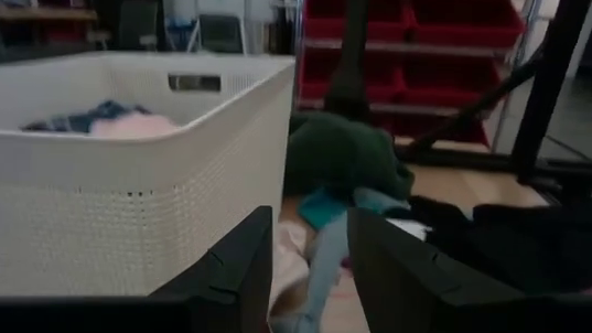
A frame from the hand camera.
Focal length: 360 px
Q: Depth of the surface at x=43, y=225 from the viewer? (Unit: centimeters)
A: 16.5 cm.
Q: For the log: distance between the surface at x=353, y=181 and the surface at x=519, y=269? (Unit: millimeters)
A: 312 mm.
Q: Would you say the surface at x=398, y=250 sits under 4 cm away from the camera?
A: No.
